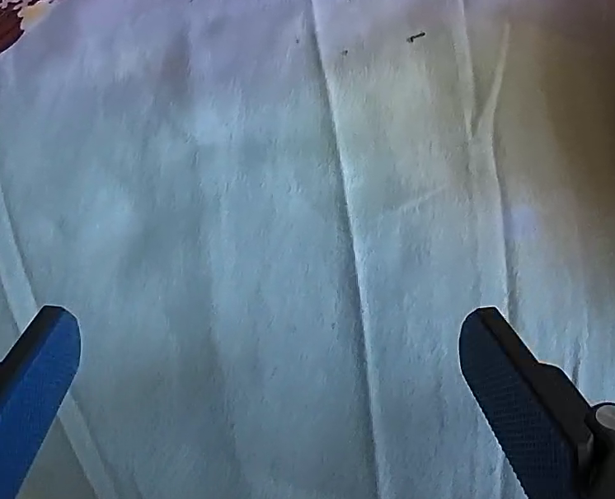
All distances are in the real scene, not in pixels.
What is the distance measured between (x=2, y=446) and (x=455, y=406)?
12.4 cm

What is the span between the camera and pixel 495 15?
0.602ft

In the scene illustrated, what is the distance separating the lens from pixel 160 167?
6.50 inches

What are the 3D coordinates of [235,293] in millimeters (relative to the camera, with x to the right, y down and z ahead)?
(-22, 14, 156)

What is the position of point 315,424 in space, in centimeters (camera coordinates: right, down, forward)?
(0.3, 5.3, 14.6)

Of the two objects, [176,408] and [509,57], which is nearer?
[176,408]

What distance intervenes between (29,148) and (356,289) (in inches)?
5.07

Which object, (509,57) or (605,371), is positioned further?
(509,57)

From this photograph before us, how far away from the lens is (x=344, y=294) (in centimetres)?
15.6

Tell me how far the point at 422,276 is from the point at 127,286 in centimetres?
9.4

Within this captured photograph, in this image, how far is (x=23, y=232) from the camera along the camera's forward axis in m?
0.158

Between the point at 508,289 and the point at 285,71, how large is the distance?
0.109 meters

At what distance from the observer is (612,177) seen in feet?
0.543

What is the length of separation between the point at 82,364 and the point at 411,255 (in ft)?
0.363

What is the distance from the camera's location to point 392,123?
17.1 cm

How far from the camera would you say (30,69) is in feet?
0.572

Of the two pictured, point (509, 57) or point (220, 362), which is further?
point (509, 57)

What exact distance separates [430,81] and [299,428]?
0.128 m

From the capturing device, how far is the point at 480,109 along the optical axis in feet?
0.567

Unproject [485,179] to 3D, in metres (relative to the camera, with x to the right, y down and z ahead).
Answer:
(0.061, -0.023, 0.166)

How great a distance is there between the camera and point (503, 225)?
0.161 meters
